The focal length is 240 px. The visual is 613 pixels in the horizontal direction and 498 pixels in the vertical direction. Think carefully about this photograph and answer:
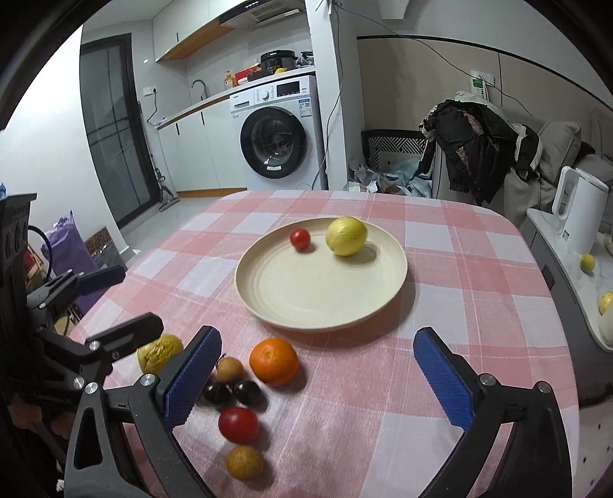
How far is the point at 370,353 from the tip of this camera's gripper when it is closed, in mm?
86

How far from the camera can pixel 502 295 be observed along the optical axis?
0.209 meters

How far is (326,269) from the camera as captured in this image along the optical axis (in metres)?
0.282

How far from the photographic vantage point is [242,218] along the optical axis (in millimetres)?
441

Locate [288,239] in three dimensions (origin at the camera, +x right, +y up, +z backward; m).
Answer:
(-0.041, 0.037, -0.331)

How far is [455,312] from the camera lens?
0.208 m

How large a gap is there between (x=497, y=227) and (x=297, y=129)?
1.169 meters

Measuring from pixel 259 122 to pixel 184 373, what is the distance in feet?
4.950

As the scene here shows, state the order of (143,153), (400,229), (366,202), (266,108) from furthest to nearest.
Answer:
(143,153)
(266,108)
(366,202)
(400,229)

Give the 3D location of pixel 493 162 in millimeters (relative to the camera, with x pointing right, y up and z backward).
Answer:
(714, 419, -687)

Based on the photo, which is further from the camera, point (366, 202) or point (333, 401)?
point (366, 202)

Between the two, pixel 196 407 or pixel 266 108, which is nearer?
pixel 196 407

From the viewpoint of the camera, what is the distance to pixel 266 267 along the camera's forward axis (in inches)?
11.72

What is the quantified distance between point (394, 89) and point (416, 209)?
1468 mm

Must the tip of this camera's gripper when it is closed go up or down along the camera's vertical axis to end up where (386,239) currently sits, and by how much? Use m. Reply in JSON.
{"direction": "up", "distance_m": 0.068}

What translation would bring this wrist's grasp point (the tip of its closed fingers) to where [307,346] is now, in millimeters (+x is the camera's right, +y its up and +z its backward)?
(-11, -38, -75)

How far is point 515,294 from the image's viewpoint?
20.6 cm

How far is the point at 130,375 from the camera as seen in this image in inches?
7.01

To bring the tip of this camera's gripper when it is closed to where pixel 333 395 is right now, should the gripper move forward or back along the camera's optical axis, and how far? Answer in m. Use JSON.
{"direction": "forward", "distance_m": 0.035}

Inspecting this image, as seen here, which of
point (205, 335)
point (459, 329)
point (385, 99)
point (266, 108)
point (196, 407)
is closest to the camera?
point (205, 335)

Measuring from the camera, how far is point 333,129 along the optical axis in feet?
3.790

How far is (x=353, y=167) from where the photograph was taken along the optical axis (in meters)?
1.320

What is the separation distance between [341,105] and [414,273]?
1.175 m

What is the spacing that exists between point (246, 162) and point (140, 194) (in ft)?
4.227

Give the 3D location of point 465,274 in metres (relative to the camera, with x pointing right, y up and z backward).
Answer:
(0.181, -0.012, -0.248)

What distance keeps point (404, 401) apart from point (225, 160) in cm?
191.1
